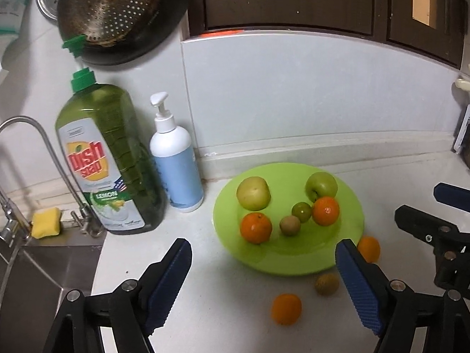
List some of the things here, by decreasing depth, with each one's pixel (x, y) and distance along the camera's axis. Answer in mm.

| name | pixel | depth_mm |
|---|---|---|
| green apple | [321, 184] | 313 |
| green apple | [253, 193] | 305 |
| small green lime | [302, 210] | 298 |
| orange fruit | [325, 211] | 284 |
| brown round fruit | [290, 225] | 282 |
| green plate | [312, 251] | 268 |
| orange fruit | [256, 228] | 266 |
| blue white pump bottle | [171, 150] | 262 |
| orange fruit | [369, 247] | 245 |
| brown round fruit | [326, 284] | 218 |
| orange fruit | [286, 309] | 193 |
| green dish soap bottle | [97, 130] | 187 |

